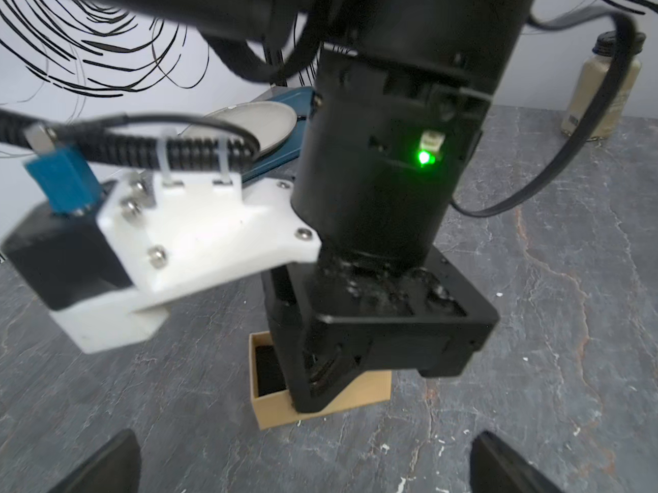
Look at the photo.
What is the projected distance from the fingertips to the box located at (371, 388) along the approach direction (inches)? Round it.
4 in.
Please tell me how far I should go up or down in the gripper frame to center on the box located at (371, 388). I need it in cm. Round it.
Move the gripper 9 cm down.
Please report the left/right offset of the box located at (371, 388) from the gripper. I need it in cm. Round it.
4 cm right, approximately.
